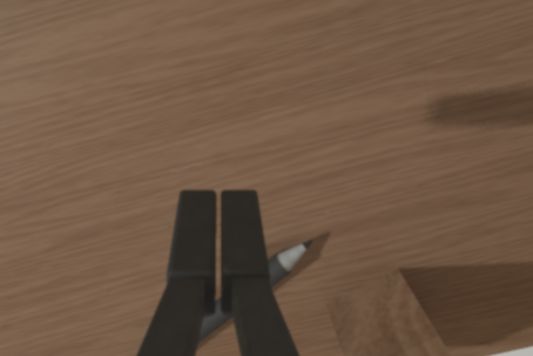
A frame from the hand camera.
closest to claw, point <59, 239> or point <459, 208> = point <59, 239>
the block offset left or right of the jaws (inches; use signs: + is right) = 2.7
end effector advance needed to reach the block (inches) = 0.7
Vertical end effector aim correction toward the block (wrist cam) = down
